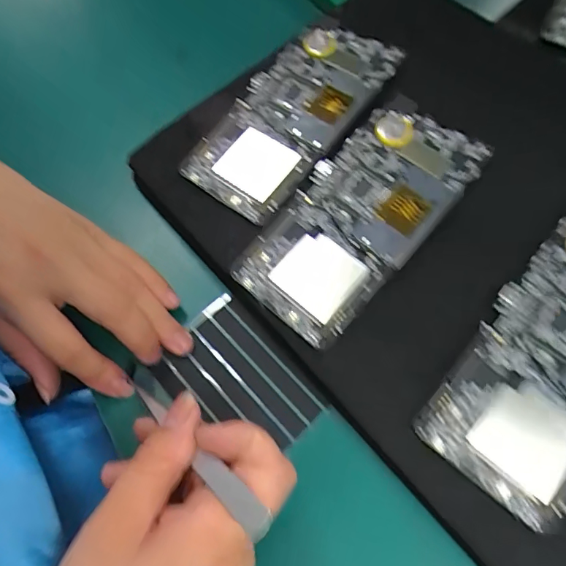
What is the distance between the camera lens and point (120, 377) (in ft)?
0.863

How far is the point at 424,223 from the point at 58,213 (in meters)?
0.213

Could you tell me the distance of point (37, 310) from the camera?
0.783ft

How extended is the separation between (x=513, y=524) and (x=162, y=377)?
195 mm

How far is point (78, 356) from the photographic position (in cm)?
24.6

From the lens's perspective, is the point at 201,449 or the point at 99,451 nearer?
the point at 201,449

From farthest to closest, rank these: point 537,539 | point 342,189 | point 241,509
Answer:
point 342,189 → point 537,539 → point 241,509

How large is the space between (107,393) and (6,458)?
0.064m

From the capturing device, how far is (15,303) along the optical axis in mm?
237

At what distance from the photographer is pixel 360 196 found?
272 millimetres

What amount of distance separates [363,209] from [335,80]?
4.09 inches

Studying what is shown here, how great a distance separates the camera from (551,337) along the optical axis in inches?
9.01

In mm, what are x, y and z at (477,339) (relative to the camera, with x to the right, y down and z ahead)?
(100, 29, 236)

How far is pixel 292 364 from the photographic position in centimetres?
27.1

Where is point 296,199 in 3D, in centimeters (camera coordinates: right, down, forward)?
(0.8, -5.1, 27.9)

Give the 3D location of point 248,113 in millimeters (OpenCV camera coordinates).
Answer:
(-23, -116, 312)

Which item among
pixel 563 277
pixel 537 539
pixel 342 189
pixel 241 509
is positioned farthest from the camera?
pixel 342 189

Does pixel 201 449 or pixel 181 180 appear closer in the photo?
pixel 201 449

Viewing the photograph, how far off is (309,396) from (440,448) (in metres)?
0.075

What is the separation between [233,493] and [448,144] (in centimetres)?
22.2

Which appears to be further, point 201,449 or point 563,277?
point 563,277

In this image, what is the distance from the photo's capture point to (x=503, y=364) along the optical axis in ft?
0.756

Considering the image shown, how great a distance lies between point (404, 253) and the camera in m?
0.251
